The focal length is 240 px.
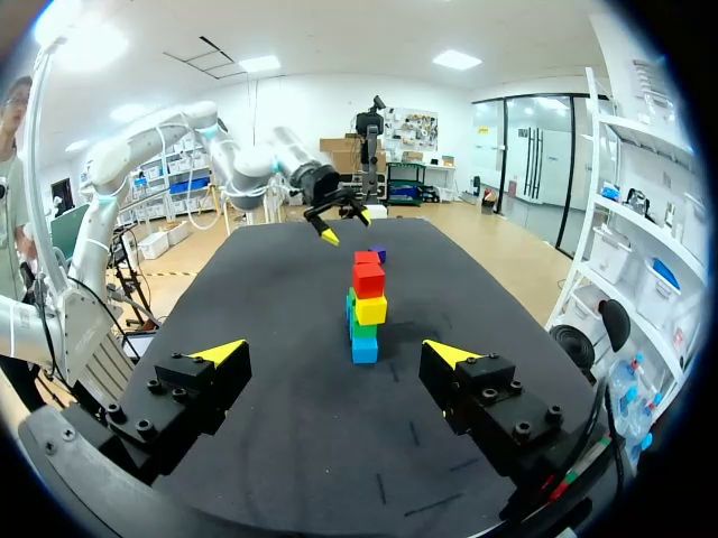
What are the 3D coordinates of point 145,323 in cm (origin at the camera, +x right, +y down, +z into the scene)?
(-139.8, 44.0, 119.1)

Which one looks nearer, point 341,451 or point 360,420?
point 341,451

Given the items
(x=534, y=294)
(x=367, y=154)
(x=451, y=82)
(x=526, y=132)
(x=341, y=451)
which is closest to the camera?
(x=341, y=451)

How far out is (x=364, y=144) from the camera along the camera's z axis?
94.30 inches

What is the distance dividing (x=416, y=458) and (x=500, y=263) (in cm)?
251.0

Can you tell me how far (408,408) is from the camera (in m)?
0.221

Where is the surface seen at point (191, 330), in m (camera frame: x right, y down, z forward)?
(-0.254, 0.115, 0.324)

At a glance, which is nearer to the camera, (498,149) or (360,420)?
(360,420)

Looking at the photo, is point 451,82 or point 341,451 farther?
point 451,82

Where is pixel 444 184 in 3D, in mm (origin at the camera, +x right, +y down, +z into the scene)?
(2114, -1611, 4477)

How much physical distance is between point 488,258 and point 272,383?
2586 millimetres

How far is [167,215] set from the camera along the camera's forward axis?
3.256m

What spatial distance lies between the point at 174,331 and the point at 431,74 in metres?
4.960

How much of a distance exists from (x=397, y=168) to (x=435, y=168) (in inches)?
35.31

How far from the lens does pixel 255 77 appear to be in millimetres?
3106

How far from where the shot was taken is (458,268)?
506mm

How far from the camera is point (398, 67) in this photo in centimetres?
307.1

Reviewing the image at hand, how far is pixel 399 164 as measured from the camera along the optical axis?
3.887 meters

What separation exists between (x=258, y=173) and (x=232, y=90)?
172.39 inches

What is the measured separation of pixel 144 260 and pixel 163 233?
442mm

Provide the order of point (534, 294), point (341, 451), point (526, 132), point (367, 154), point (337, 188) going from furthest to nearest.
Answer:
point (526, 132), point (367, 154), point (534, 294), point (337, 188), point (341, 451)

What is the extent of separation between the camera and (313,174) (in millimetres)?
481

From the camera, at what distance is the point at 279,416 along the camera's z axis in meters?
0.213
